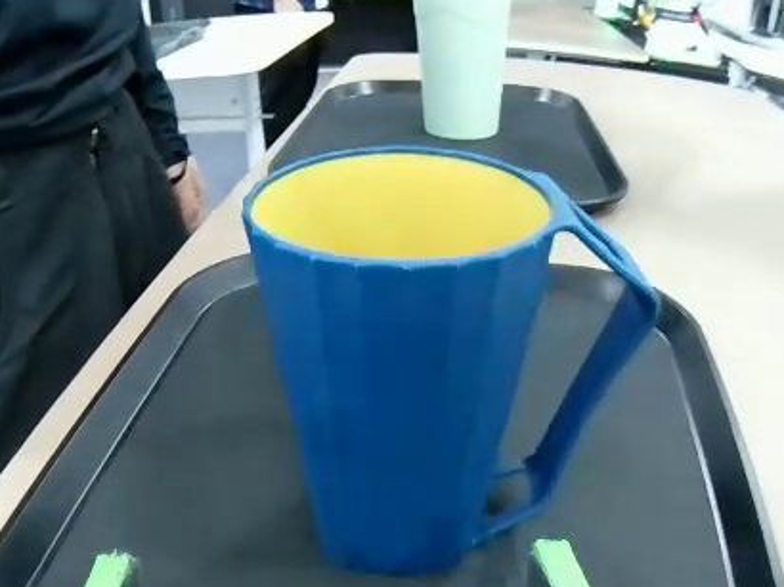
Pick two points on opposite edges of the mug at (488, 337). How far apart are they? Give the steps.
Physical size ~ 10.4 cm
Opposite edges: (285, 386), (657, 297)
Size in pixels = sqrt((657 - 285)**2 + (386 - 297)**2) = 382 px
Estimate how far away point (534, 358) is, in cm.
30.9
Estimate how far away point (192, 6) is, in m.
4.48
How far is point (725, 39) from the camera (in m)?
1.78
